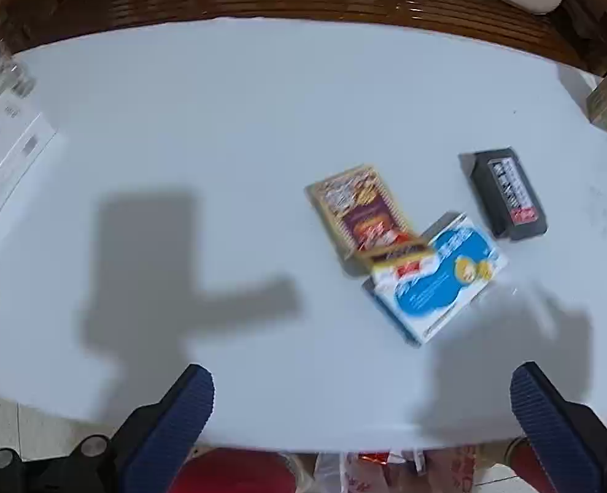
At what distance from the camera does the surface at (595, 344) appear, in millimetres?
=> 281
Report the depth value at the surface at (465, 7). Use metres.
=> 0.81
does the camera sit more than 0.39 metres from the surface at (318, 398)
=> Nope.
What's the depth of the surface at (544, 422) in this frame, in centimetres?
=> 7
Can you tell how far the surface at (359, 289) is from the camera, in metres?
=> 0.31
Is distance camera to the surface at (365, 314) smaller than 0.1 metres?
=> Nope.
